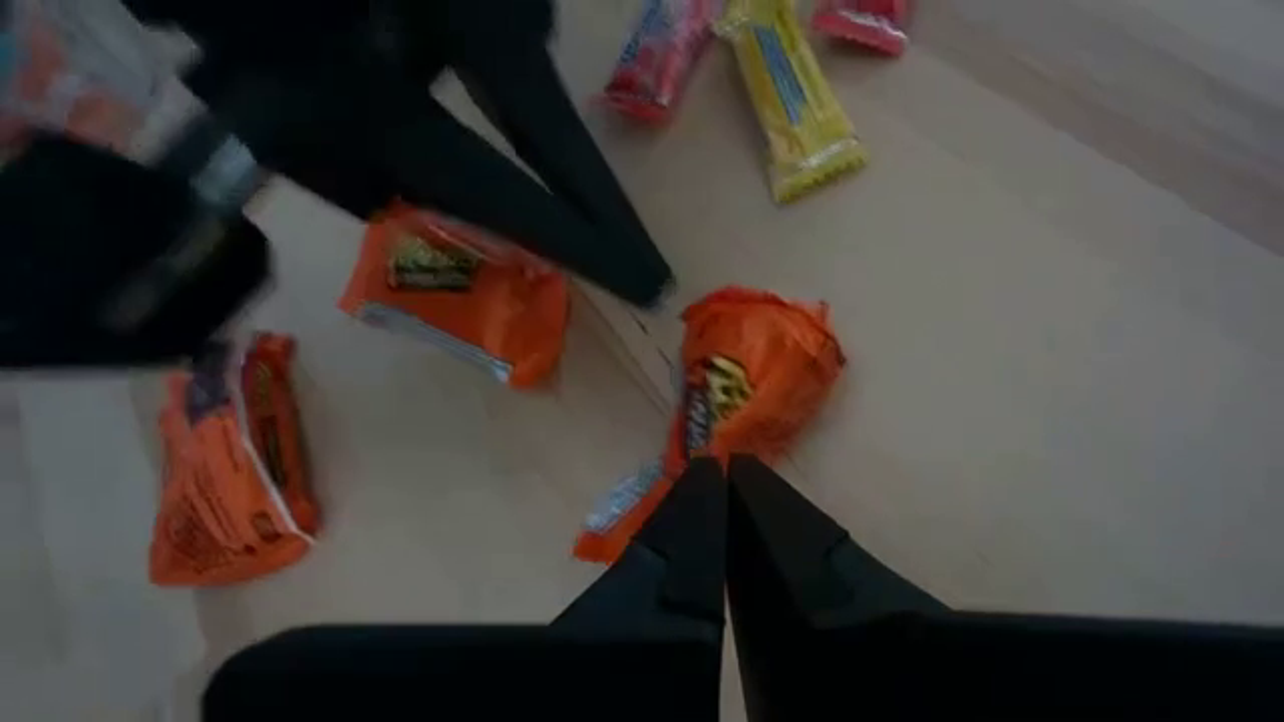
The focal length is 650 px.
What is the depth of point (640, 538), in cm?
7.3
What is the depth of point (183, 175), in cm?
12.8
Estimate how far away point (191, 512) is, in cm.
17.2
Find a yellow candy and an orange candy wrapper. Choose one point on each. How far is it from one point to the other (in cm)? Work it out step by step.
Yellow candy: at (817, 151), depth ≈ 16.0 cm
Orange candy wrapper: at (237, 518), depth ≈ 17.1 cm
Offset in the image plane ≈ 17.7 cm
Depth offset = 17.1 − 16.0 = 1.1 cm
Distance = √(offset in the image plane² + depth offset²) = √(17.7² + 1.1²) = 17.7 cm
